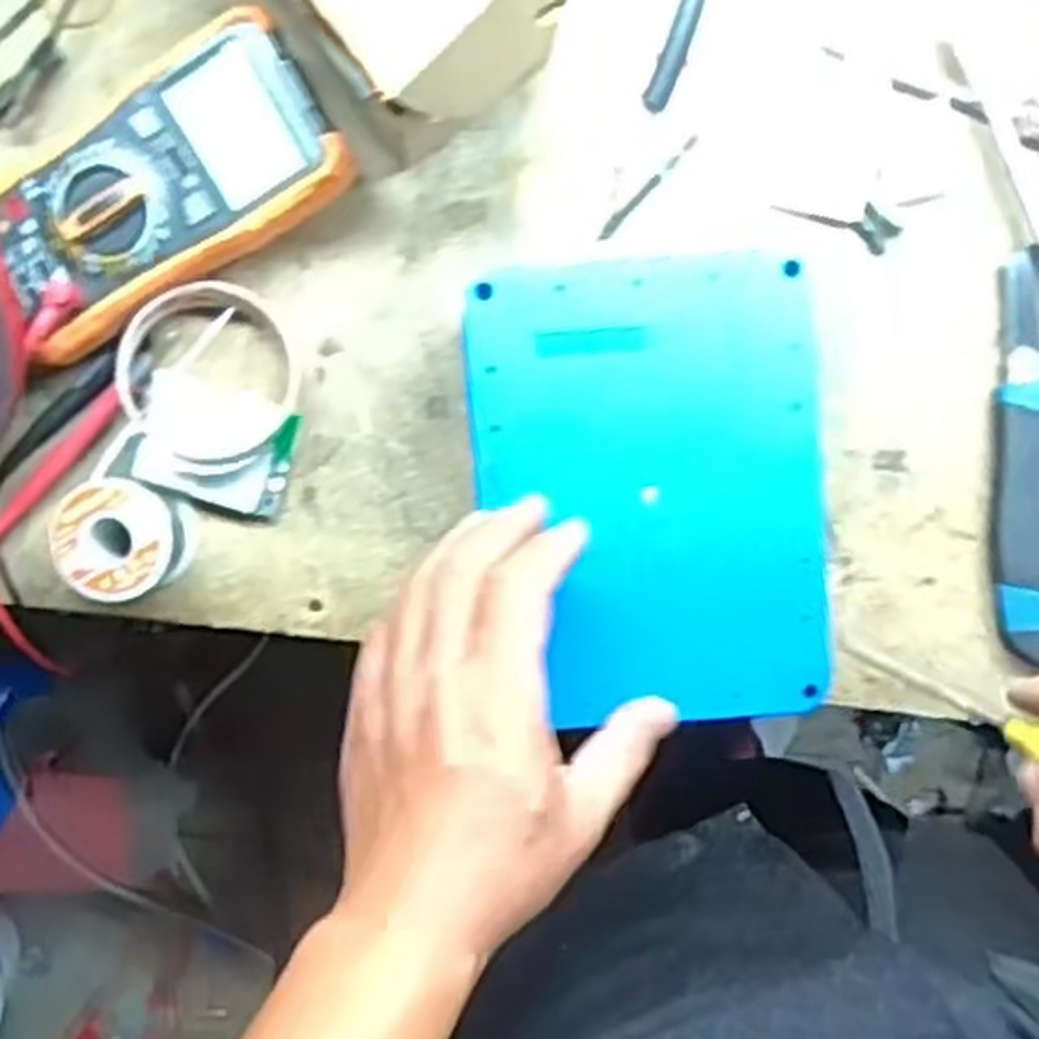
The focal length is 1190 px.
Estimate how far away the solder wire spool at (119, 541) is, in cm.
55.5
